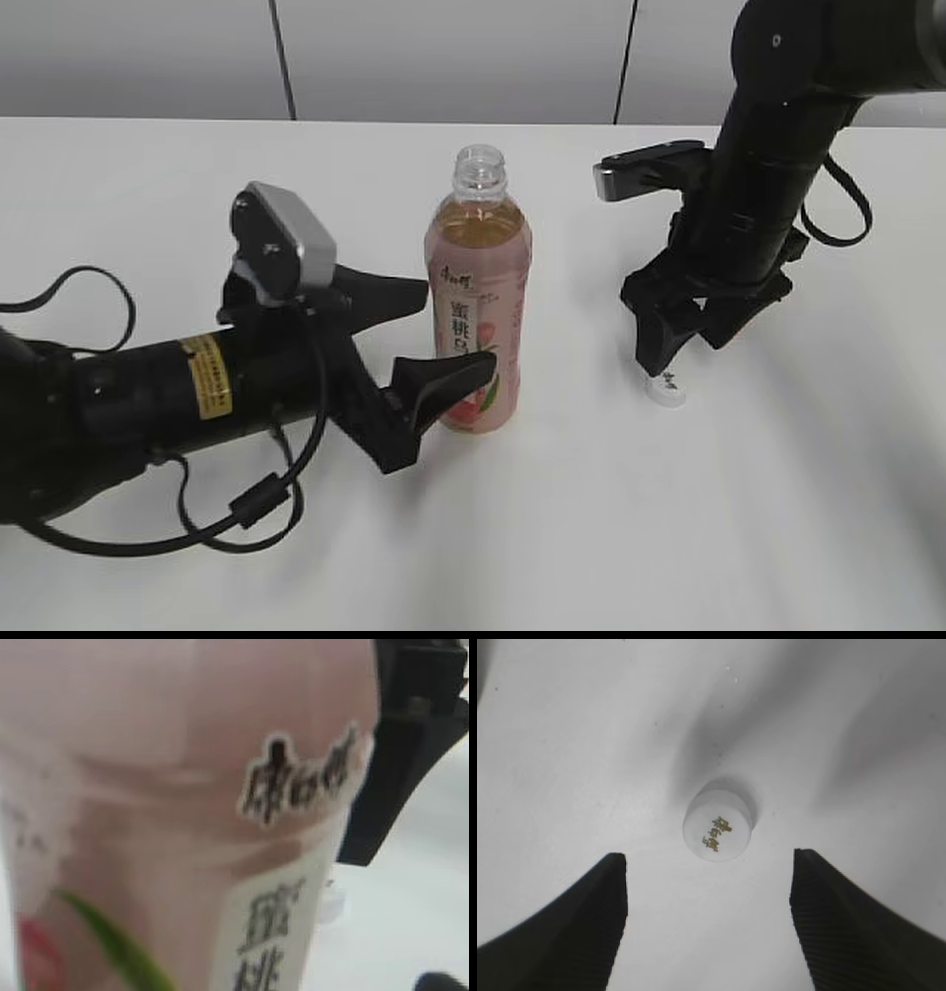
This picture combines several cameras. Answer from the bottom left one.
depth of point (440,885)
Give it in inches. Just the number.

12.8

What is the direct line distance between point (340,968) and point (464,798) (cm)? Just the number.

16.2

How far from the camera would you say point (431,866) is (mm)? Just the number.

334

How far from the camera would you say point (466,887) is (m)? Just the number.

0.325

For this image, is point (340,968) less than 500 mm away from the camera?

Yes.

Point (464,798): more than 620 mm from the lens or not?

No.

